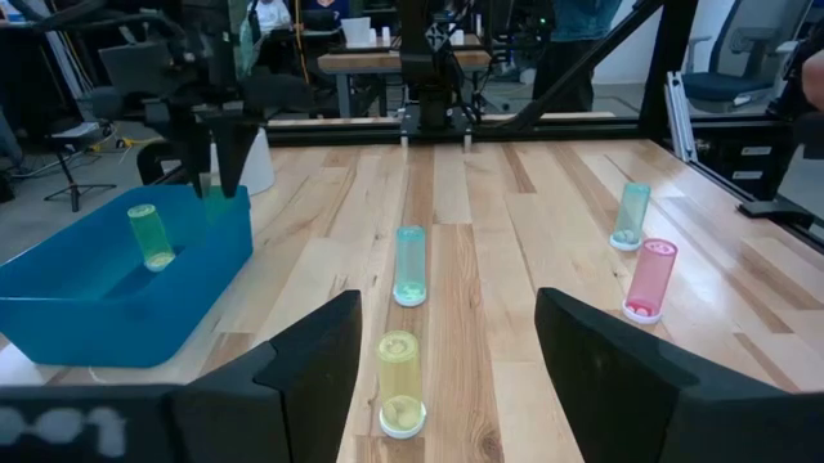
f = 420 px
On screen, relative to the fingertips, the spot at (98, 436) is lower.
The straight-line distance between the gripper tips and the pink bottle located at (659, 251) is 0.249 m.
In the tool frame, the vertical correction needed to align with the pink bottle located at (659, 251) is 0.056 m down.
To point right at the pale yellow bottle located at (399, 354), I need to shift 0.019 m left and 0.078 m down.
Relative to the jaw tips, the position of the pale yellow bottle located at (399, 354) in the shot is lower.
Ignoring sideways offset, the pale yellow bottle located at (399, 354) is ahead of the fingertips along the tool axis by 0.089 m.
